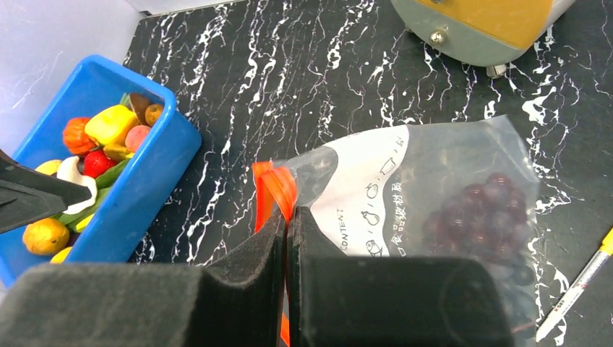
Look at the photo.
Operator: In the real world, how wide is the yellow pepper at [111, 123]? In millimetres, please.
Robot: about 61 millimetres
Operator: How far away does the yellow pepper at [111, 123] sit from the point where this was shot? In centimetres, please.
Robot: about 57.1 centimetres
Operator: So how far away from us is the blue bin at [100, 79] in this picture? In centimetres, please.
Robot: about 63.3 centimetres
